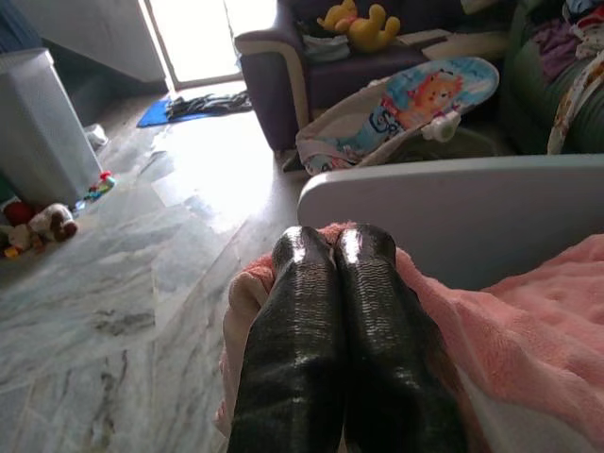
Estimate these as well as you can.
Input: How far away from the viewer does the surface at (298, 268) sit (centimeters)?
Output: ~7.2 cm
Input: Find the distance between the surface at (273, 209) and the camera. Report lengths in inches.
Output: ~55.3 in
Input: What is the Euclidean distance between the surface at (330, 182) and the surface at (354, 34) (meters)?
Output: ~1.384 m
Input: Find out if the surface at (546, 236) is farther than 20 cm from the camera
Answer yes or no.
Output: yes
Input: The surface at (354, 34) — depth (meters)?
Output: ~1.519 m
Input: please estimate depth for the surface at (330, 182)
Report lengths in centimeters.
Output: ~36.0 cm
